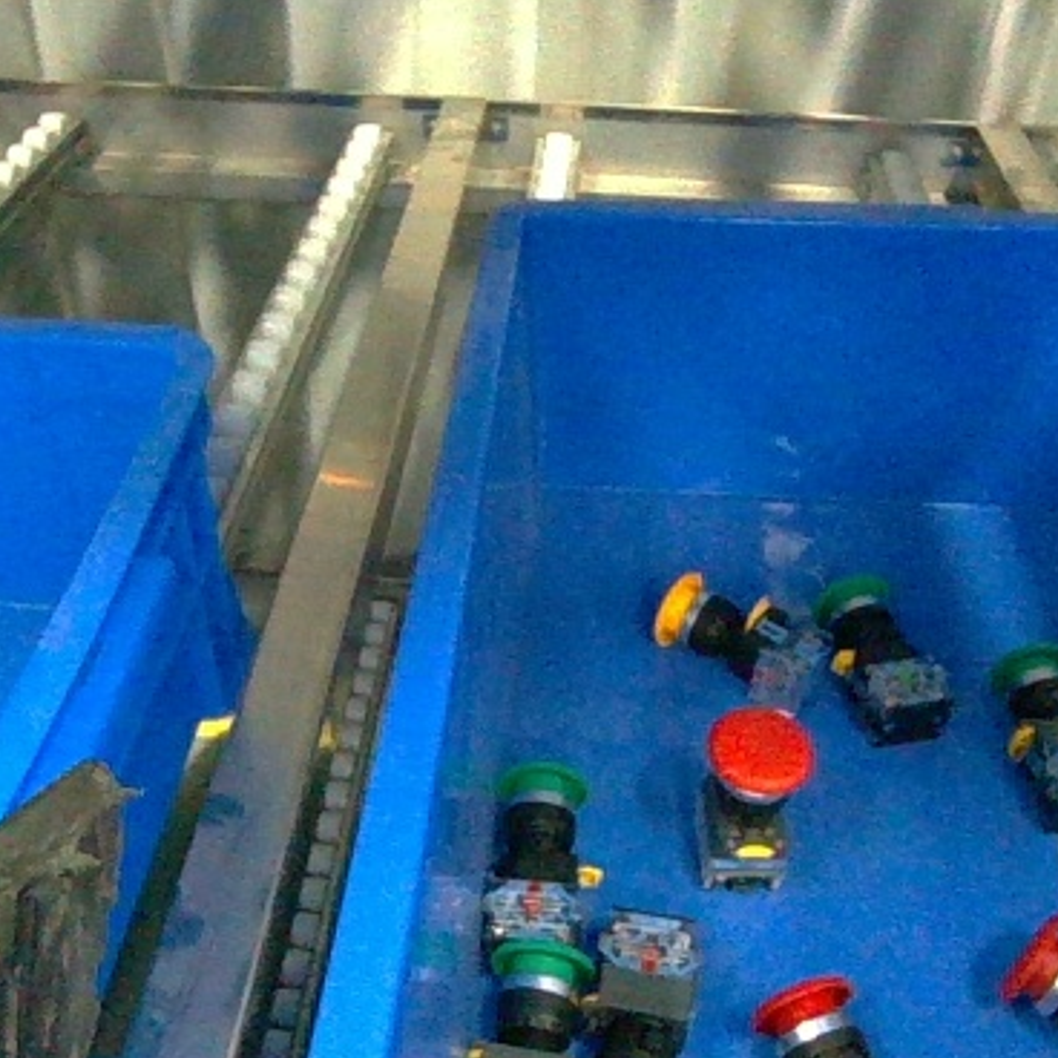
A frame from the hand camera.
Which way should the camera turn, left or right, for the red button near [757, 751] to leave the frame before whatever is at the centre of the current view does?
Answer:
Left.
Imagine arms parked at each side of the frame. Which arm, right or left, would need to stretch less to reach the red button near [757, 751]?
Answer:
Right.
